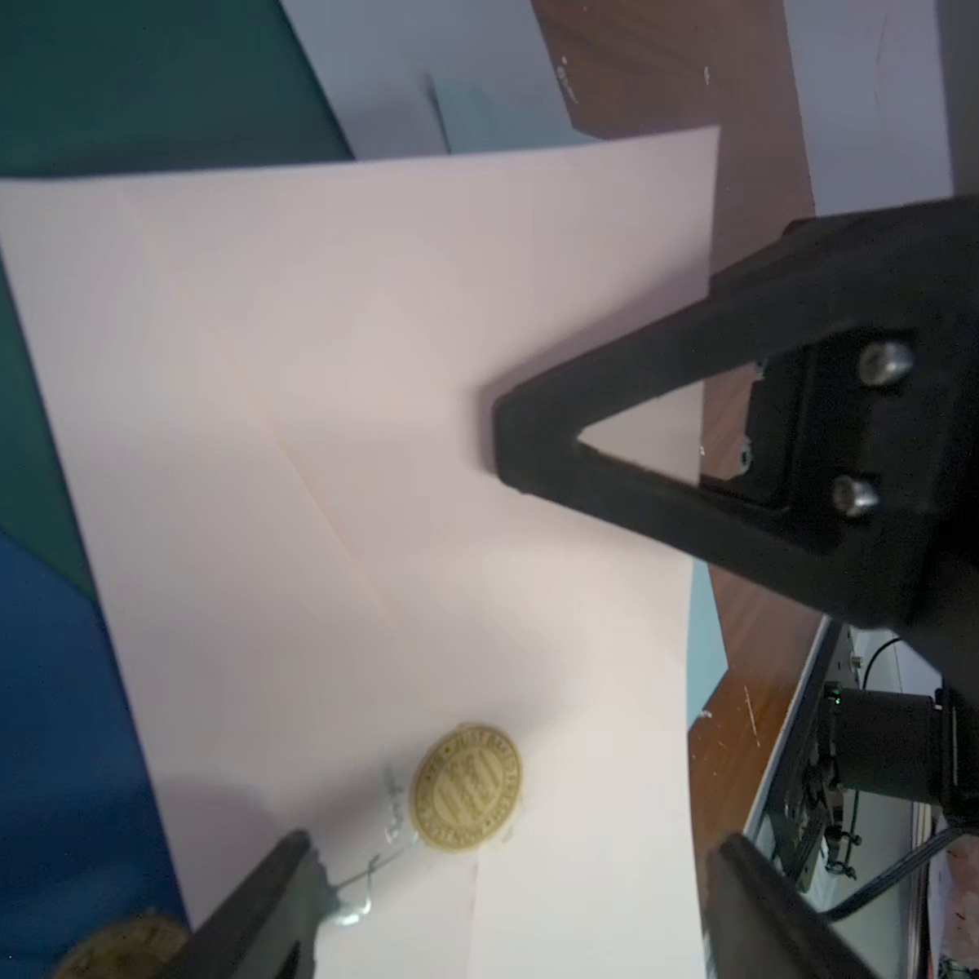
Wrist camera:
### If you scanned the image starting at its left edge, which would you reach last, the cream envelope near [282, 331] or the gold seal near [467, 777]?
The gold seal

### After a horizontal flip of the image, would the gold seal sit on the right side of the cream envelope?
No

